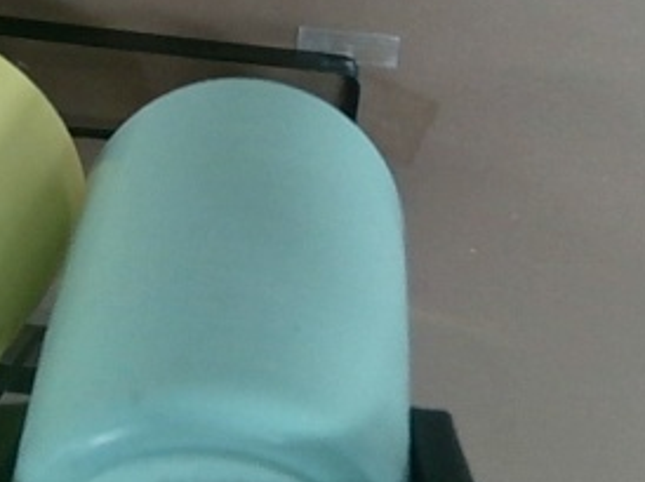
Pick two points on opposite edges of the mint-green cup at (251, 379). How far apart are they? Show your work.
True size ≈ 5.8 cm
Edge pixels: (36, 379), (408, 379)
Size in the image = 408 − 36 = 372 px
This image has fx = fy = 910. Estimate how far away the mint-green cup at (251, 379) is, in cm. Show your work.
Depth = focal length × true size ÷ size in the image = 910 × 5.8 ÷ 372 = 14.2 cm
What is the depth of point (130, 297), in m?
0.144
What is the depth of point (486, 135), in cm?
28.4
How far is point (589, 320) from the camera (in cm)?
30.9
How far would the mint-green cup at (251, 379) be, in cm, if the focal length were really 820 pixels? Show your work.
Depth = focal length × true size ÷ size in the image = 820 × 5.8 ÷ 372 = 12.8 cm
